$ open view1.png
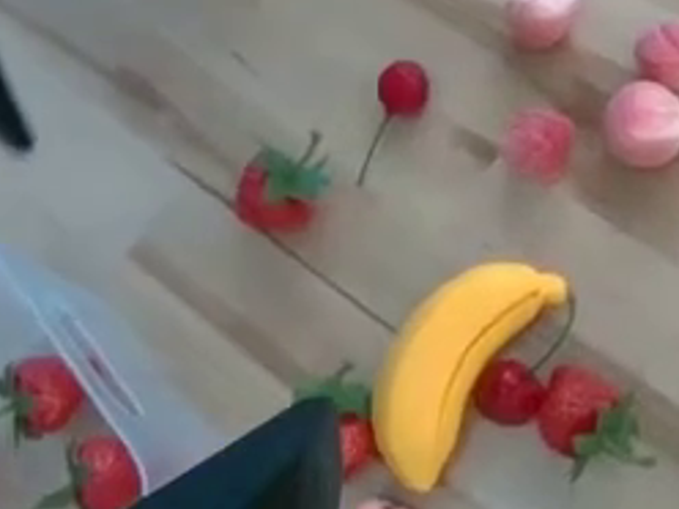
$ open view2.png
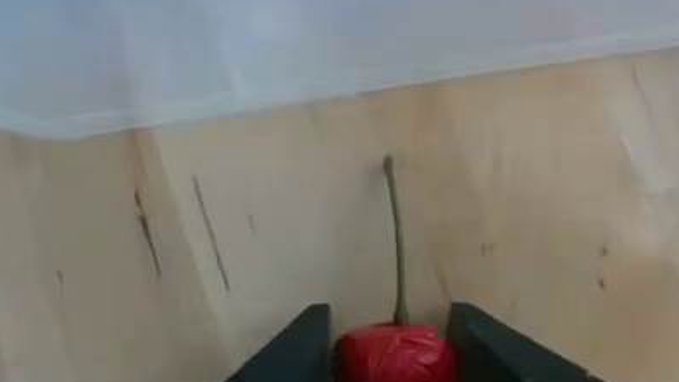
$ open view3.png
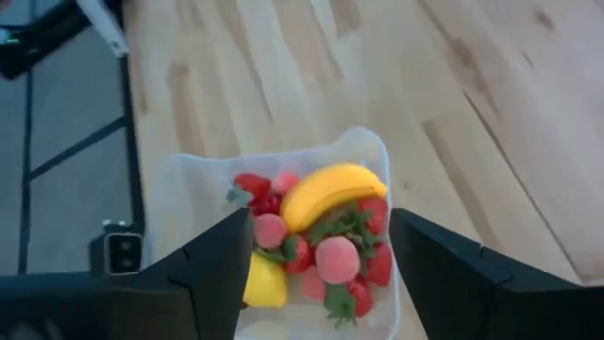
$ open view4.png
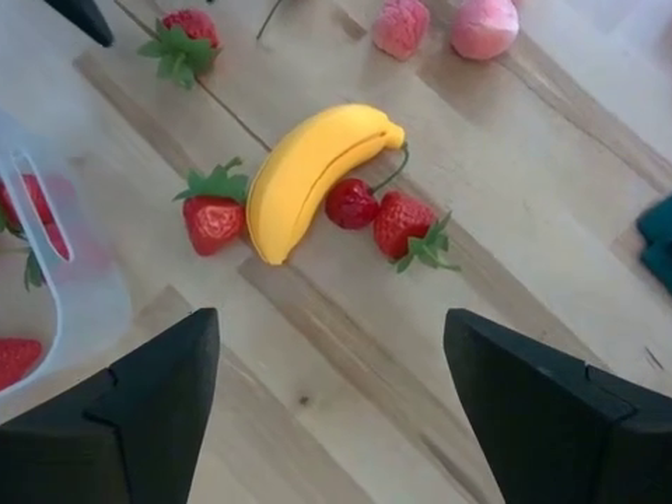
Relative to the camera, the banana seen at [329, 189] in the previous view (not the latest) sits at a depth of 10.0 in.
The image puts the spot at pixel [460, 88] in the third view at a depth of 10.7 in.
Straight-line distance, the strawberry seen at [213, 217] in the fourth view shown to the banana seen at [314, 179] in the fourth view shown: 2.0 in.
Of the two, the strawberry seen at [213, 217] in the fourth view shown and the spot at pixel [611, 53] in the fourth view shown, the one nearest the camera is the strawberry seen at [213, 217] in the fourth view shown.
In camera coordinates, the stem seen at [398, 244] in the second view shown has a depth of 4.3 in.
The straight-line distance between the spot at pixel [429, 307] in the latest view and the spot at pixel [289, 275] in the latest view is 2.9 in.
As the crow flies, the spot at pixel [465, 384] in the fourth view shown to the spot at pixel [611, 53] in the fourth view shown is 9.4 in.
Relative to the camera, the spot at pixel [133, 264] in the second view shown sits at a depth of 4.5 in.
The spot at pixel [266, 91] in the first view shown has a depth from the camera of 16.2 in.
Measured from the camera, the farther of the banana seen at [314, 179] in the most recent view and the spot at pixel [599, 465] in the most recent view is the banana seen at [314, 179] in the most recent view.
